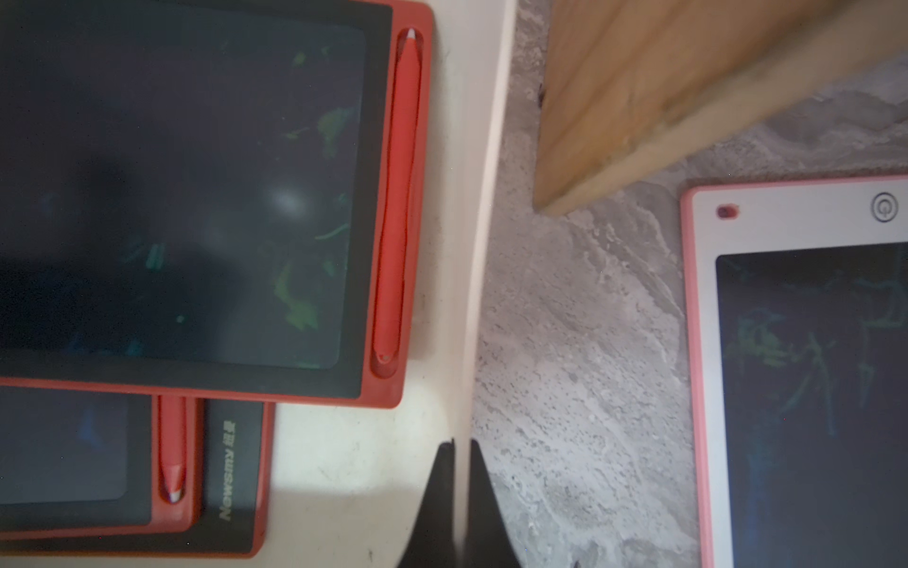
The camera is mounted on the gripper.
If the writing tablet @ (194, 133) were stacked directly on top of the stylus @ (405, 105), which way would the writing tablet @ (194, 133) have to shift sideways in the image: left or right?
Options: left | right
right

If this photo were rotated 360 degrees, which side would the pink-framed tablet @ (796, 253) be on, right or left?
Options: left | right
right

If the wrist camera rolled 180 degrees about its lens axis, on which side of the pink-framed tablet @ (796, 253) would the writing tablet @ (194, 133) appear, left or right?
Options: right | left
right

